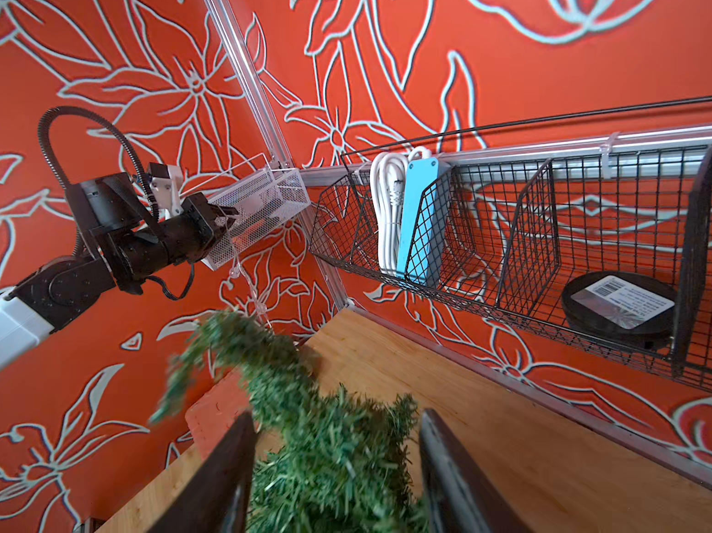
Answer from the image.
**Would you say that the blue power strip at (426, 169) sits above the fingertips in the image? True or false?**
true

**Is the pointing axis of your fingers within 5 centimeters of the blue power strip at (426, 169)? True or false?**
false

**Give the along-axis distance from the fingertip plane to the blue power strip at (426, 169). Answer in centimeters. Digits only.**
34.1

